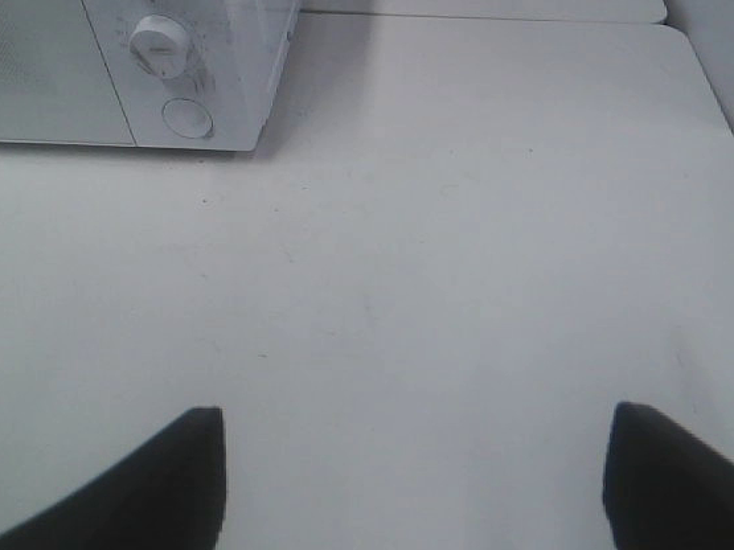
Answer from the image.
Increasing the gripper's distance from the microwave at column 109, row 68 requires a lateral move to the right.
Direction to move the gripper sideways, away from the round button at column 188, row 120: right.
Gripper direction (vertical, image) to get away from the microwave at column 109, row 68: down.
